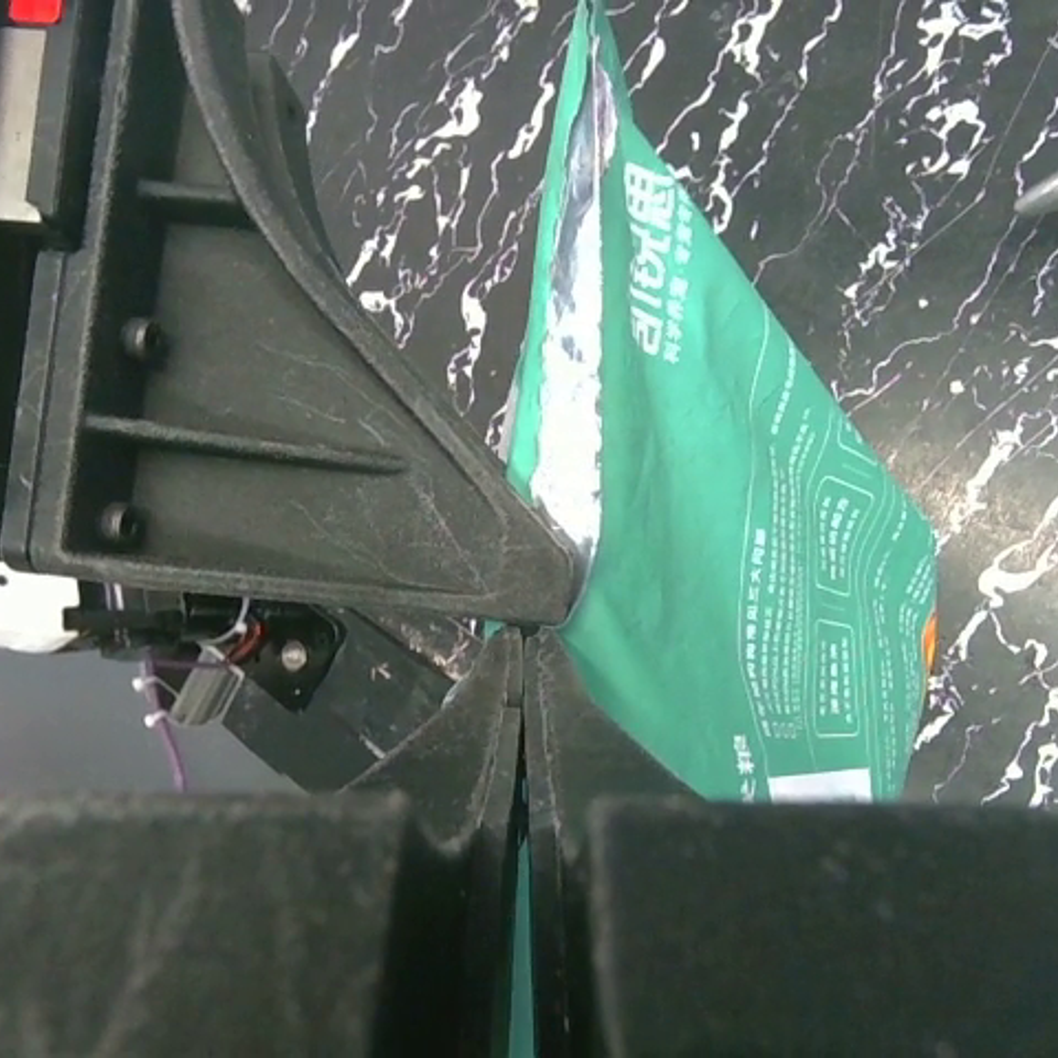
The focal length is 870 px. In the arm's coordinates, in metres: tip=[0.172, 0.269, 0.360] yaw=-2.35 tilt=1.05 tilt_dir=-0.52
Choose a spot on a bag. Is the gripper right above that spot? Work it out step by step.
Bag: at (750, 629)
Where the gripper would land: (795, 652)
Error right in the image ≈ 0.029 m (as if seen from straight overhead; perspective puts the point's pixel left of the landing spot)
Error up in the image ≈ 0.005 m
Image right, in the arm's axes = (cos(yaw), sin(yaw)) = (cos(-2.35), sin(-2.35)) = (-0.703, -0.711)
Image up, in the arm's axes = (-sin(yaw), cos(yaw)) = (0.711, -0.703)
Move = error right × image right + error up × image up = 0.029 × (-0.703, -0.711) + 0.005 × (0.711, -0.703) = (-0.017, -0.024) m
Goal = tip + move = (0.172, 0.269) + (-0.017, -0.024) = (0.155, 0.245) m
Length of the move = √((-0.017)² + (-0.024)²) = 0.029 m
Lined up (within 0.02 m)? 0.029 ≥ 0.02, so no
